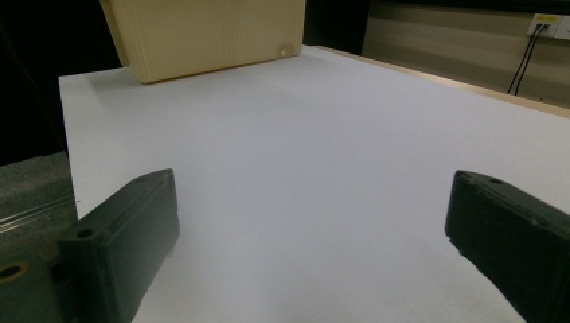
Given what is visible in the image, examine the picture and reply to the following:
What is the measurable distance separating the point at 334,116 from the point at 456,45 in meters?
1.361

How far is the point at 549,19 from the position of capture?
1.126 meters

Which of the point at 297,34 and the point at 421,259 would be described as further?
the point at 297,34

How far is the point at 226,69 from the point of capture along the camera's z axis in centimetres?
53.5

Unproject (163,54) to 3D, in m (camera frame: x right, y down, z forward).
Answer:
(-0.190, -0.167, 0.455)

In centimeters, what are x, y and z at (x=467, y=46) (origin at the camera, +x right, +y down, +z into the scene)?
(85.1, -53.4, 135.0)

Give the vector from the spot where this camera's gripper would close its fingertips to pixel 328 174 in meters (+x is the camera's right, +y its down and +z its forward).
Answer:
(0.031, 0.005, 0.149)

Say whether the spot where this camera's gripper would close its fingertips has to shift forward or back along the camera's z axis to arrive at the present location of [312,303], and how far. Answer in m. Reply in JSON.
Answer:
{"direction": "forward", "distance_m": 0.049}

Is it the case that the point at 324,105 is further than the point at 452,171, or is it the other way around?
the point at 324,105

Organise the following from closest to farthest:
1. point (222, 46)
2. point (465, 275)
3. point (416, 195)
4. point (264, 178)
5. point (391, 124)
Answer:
point (465, 275), point (416, 195), point (264, 178), point (391, 124), point (222, 46)

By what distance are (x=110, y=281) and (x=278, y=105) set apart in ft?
1.140

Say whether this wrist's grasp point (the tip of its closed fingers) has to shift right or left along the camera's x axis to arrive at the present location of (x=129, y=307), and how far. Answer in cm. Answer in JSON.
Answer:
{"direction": "left", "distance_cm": 4.5}

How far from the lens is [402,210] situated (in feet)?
0.720

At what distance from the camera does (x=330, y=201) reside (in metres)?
0.230

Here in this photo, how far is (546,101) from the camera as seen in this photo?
121.9 cm

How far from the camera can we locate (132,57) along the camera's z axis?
448mm

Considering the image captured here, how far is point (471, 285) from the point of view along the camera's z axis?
16.6cm

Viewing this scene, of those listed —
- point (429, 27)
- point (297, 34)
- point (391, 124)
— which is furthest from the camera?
point (429, 27)

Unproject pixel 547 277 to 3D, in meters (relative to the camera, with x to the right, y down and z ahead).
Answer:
(0.058, 0.026, 0.064)

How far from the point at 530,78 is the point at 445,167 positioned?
136.0cm

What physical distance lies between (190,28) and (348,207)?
0.391m

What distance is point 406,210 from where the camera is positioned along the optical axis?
0.720ft

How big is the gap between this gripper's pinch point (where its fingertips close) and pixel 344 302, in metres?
0.090

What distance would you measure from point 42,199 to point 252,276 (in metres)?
1.550

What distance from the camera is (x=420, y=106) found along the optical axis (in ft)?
1.251

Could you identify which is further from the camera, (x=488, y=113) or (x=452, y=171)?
(x=488, y=113)

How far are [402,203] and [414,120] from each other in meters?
0.158
